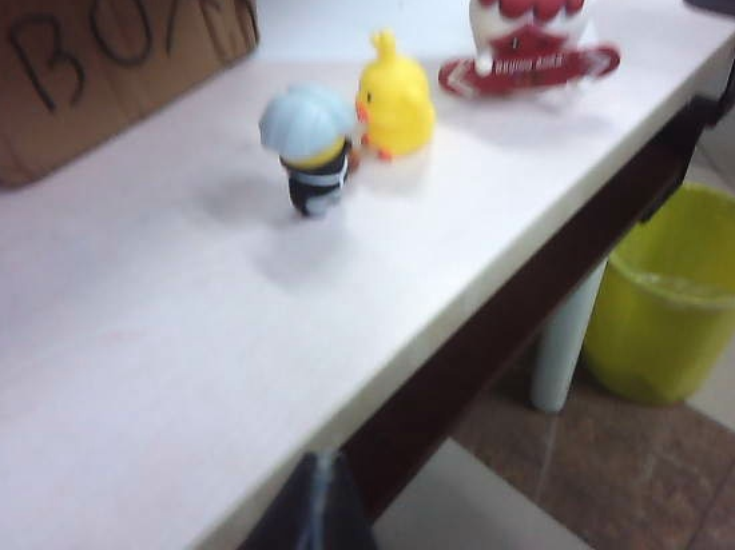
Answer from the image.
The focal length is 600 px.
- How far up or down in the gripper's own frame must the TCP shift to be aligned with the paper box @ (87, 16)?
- 2.7 cm up.
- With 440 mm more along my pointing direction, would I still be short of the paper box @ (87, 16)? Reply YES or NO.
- NO.
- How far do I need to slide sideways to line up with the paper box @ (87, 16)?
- 13.9 cm left.
